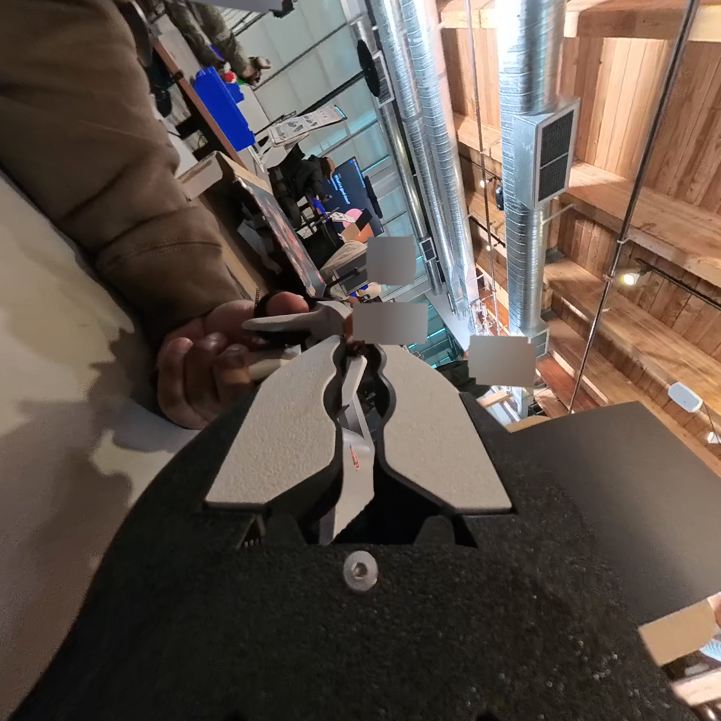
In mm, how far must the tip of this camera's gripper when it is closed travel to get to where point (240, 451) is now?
82

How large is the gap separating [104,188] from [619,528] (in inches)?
28.90

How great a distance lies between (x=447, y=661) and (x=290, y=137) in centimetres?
229.6

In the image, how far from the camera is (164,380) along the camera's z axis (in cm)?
19.2

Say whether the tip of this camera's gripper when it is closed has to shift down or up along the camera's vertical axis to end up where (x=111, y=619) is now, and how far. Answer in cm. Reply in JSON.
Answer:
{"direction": "down", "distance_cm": 4.9}

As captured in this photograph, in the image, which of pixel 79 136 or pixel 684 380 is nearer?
pixel 79 136

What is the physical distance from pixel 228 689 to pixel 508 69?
3.191 metres

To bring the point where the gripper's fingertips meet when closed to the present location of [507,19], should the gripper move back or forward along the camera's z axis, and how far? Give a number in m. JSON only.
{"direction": "forward", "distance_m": 1.850}

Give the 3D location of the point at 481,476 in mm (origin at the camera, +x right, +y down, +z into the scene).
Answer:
(28, 27, 70)

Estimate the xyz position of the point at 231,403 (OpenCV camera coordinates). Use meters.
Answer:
(-0.082, 0.027, 0.192)

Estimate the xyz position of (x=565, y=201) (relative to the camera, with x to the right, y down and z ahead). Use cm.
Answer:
(205.9, -159.2, 303.5)

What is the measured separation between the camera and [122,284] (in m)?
0.227

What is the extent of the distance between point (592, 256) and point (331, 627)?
14.830 ft

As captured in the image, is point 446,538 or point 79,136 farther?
point 79,136

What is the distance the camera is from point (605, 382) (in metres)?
4.149

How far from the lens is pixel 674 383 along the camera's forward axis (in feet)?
9.069

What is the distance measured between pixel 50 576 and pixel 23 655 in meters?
0.025

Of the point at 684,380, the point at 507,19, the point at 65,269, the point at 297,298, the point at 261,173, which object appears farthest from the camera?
the point at 684,380

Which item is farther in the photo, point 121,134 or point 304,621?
point 121,134

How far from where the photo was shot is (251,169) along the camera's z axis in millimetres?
1648

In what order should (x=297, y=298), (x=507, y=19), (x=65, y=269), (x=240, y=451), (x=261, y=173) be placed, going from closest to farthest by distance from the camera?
(x=240, y=451) < (x=297, y=298) < (x=65, y=269) < (x=261, y=173) < (x=507, y=19)

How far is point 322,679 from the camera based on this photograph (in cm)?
3.9

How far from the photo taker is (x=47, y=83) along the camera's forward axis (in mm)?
186

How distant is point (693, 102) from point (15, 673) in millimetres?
3512

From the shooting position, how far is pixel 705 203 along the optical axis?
7.311ft

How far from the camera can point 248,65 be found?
72.58 inches

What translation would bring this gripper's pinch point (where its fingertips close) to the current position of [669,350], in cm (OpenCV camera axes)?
(301.8, -9.2, 280.7)
